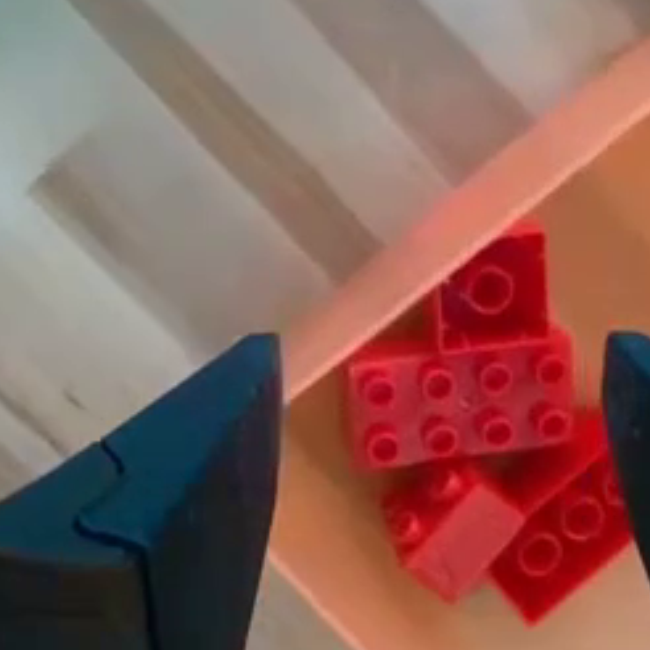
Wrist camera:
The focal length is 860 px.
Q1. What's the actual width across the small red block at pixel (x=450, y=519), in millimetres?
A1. Roughly 33 millimetres.

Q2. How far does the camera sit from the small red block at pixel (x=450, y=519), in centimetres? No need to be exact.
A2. Roughly 23 centimetres.

